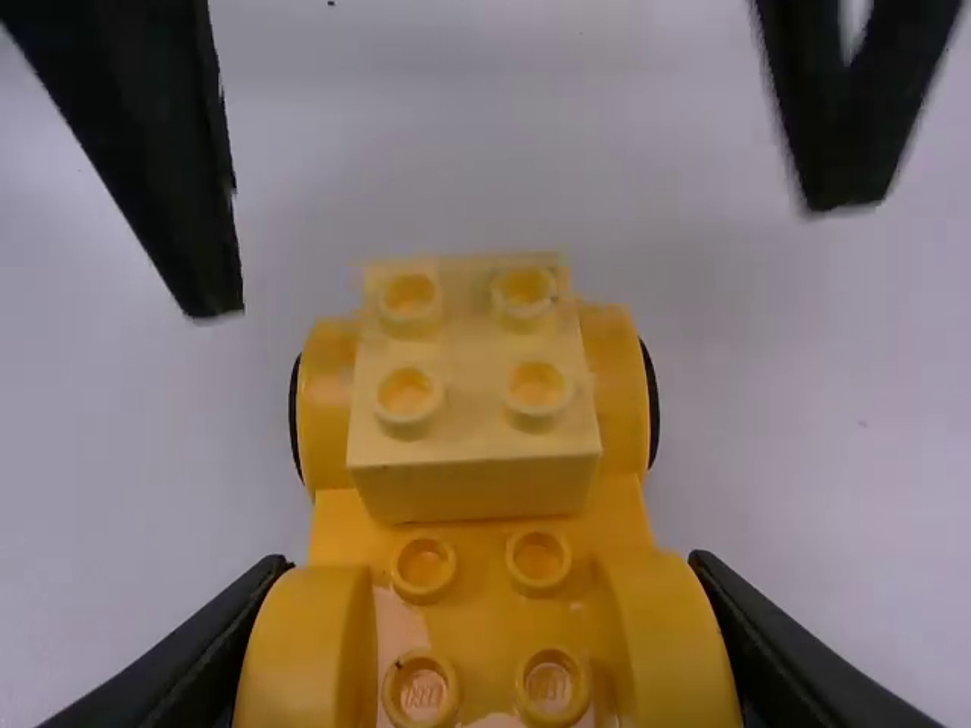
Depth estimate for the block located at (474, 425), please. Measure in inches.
3.1 in.
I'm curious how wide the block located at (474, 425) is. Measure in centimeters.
Close to 3.3 cm.
